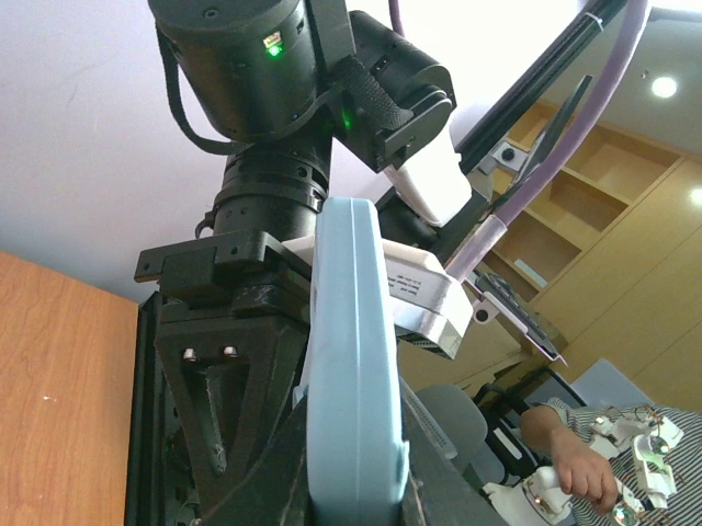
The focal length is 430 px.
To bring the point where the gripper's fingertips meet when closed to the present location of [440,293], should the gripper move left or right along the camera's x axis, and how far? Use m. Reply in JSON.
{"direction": "right", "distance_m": 0.031}

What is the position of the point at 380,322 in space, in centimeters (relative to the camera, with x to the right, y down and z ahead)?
(0.5, 0.9, 6.9)

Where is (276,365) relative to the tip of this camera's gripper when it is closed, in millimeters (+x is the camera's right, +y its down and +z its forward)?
(-28, 4, 69)

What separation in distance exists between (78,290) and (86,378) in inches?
6.41

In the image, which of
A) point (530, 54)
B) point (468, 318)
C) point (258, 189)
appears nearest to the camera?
point (468, 318)

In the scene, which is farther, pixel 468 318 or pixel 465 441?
pixel 465 441

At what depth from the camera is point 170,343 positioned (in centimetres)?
18.2

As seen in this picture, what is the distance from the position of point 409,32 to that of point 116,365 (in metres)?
0.629

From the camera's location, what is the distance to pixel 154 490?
46.1 centimetres

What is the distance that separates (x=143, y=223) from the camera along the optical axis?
0.668 m

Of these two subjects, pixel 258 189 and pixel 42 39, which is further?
pixel 42 39

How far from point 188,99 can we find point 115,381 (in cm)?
38.2

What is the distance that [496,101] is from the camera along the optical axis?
758 millimetres

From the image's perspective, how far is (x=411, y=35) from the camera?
64.1 cm

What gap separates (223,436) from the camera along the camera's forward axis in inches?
7.07

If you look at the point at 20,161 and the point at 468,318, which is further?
the point at 20,161

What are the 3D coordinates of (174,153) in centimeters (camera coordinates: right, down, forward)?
(-25.5, -16.3, 63.1)

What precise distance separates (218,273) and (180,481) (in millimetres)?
422

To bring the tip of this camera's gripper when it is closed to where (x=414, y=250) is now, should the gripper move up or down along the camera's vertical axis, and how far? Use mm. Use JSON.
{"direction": "up", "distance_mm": 40}

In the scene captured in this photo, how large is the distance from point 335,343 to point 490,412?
3.434 m

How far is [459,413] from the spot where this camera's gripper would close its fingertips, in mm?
1528

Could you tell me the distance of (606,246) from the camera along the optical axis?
11.602ft

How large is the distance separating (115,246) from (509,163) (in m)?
0.696

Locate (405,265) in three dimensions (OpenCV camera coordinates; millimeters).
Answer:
(21, 1, 157)

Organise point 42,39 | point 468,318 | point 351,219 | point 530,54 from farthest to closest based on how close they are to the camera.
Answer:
point 530,54, point 42,39, point 468,318, point 351,219

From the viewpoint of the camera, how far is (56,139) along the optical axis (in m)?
0.567

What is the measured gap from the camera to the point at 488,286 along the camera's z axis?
633 millimetres
